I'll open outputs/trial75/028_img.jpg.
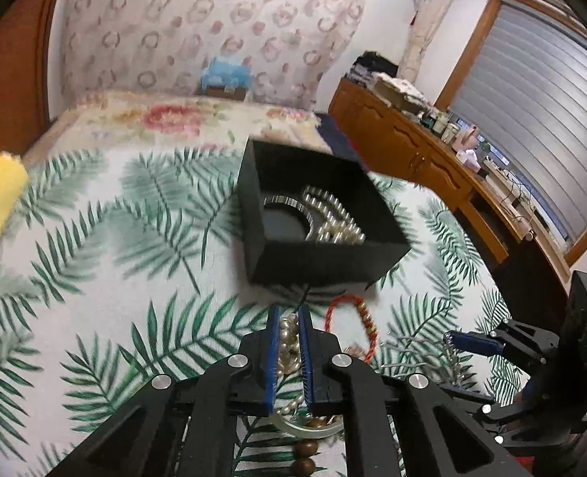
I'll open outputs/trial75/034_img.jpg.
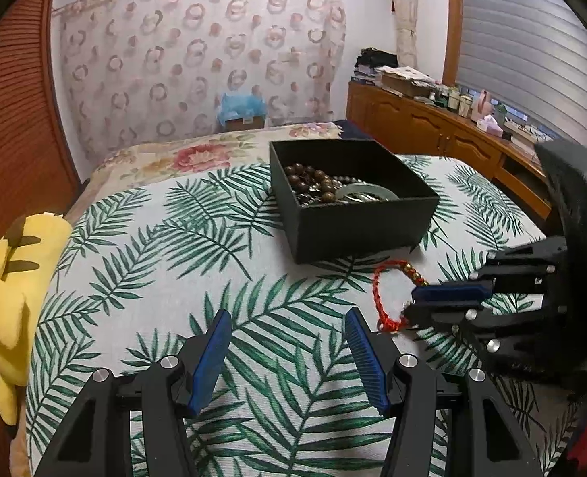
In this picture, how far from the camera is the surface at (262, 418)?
The camera sees the surface at (262, 418) at a depth of 11.2 centimetres.
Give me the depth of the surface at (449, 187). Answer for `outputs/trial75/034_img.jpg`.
Looking through the camera, the surface at (449, 187) is about 32.0 centimetres away.
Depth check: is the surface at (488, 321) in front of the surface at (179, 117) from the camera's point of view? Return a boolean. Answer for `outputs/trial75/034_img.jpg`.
True
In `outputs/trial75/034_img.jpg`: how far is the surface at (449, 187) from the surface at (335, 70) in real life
The segment joining the surface at (335, 70) and the surface at (449, 187) has a length of 204.5 centimetres.
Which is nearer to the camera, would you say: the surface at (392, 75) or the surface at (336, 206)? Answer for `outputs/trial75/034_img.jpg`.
Between the surface at (392, 75) and the surface at (336, 206), the lens is nearest to the surface at (336, 206).
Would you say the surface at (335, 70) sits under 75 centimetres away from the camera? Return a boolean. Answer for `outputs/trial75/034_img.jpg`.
False
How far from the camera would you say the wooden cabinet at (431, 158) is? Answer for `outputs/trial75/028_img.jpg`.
Seen from the camera, the wooden cabinet at (431, 158) lies at a depth of 126.8 centimetres.
